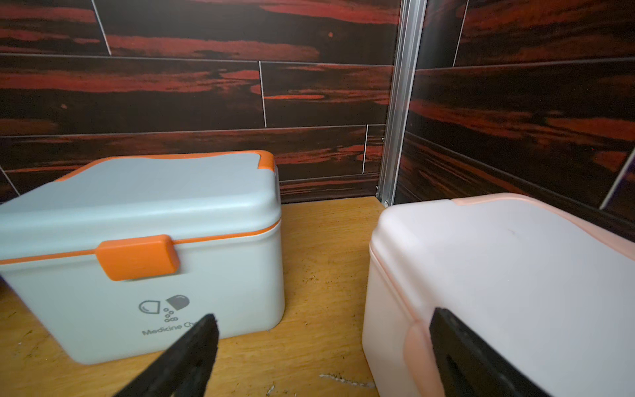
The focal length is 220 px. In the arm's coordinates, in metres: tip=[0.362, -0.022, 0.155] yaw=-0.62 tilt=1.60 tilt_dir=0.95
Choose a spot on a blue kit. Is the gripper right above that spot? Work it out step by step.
Blue kit: at (138, 212)
Going straight down, the gripper lands: below the image
Error right in the image ≈ -0.145 m
Error up in the image ≈ 0.086 m
Image right, in the arm's axes = (cos(yaw), sin(yaw)) = (cos(-0.62), sin(-0.62)) = (0.814, -0.581)
Image up, in the arm's axes = (-sin(yaw), cos(yaw)) = (0.581, 0.814)
Move = error right × image right + error up × image up = -0.145 × (0.814, -0.581) + 0.086 × (0.581, 0.814) = (-0.068, 0.154) m
Target = tip + move = (0.362, -0.022) + (-0.068, 0.154) = (0.294, 0.132) m
Length of the move = √((-0.068)² + 0.154²) = 0.168 m
Lined up (within 0.02 m)? 0.168 ≥ 0.02, so no
